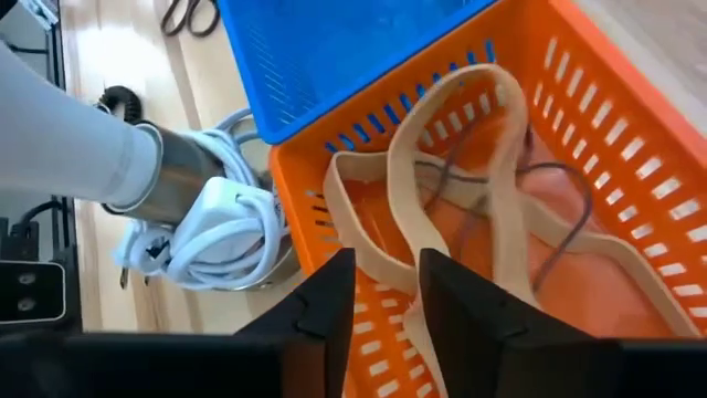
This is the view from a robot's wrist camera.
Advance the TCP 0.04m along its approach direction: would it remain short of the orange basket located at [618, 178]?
No.
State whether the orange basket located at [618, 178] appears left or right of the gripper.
Right.
